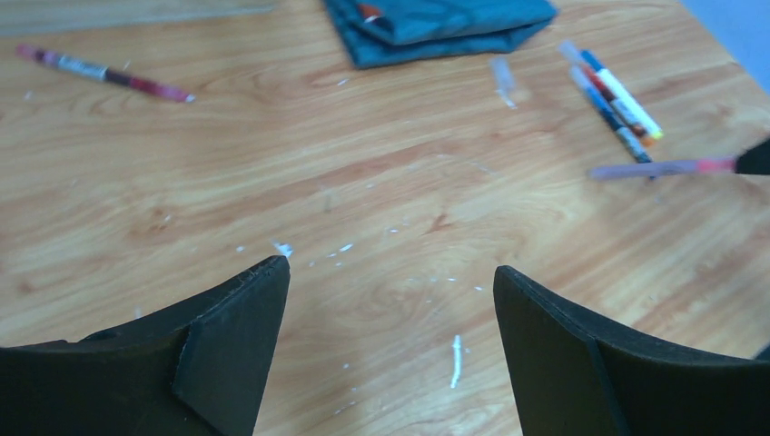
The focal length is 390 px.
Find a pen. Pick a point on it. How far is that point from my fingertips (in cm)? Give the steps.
Where the fingertips would meet: at (390, 271), depth ≈ 14.9 cm
Pen: at (581, 81), depth ≈ 40.9 cm
Forward = object depth − fingertip depth = 40.9 − 14.9 = 26.0 cm
Right of the fingertips ≈ 20.0 cm
Down from the fingertips ≈ -16.6 cm
Distance = √(forward² + right² + down²) = √(26.0² + 20.0² + (-16.6)²) = 36.8 cm
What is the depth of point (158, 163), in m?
0.27
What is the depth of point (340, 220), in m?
0.28
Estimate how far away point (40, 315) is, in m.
0.22
